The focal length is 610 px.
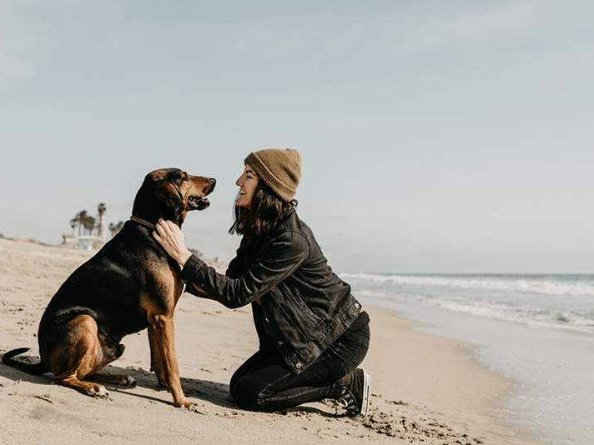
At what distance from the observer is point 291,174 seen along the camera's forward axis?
157 inches

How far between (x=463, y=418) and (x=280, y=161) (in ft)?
7.92

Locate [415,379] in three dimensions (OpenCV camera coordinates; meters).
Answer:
(1.17, 1.55, 6.09)

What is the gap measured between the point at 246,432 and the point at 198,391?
104cm

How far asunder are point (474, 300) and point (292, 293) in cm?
1606

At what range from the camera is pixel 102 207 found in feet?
218

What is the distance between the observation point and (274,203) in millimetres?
3959

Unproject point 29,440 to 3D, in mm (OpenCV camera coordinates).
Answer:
(-1220, 996, 2782)

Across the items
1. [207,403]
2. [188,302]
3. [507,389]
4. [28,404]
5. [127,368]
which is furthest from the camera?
[188,302]

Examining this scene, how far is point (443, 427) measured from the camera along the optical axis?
4.23m

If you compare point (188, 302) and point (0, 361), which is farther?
point (188, 302)

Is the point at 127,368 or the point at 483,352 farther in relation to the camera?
the point at 483,352

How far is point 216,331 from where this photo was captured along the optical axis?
25.7 feet

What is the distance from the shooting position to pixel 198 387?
4.55 m

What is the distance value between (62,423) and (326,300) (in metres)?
1.79

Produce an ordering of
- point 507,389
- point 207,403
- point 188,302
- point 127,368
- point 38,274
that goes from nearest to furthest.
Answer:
point 207,403
point 127,368
point 507,389
point 188,302
point 38,274

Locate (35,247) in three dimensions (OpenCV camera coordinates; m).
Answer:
(-11.85, 1.12, 27.62)

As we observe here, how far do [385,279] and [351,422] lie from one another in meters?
46.5

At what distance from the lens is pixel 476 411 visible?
194 inches

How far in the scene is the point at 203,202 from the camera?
4102mm

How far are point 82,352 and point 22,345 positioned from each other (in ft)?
6.25

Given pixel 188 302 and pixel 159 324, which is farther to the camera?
pixel 188 302

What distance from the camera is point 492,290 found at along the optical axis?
87.6 feet
